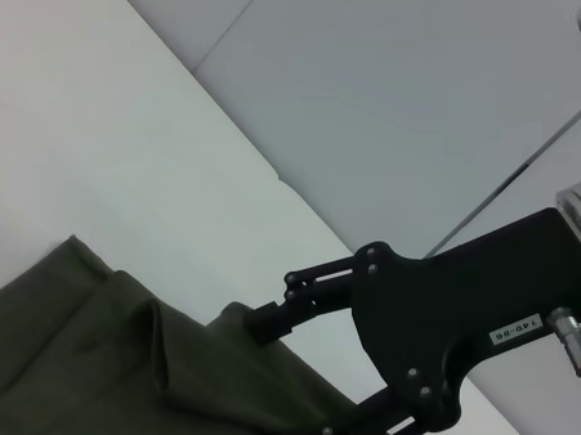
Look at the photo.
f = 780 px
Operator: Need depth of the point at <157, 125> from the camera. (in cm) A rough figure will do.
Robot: Estimated at 71 cm.
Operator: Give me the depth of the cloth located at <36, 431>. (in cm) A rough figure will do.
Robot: Close to 29 cm.
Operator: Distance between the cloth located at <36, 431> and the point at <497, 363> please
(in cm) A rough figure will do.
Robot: Straight line: 61 cm.
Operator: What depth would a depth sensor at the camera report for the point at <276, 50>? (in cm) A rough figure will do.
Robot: About 91 cm from the camera.
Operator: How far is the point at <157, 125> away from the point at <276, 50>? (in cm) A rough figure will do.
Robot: I get 26 cm.
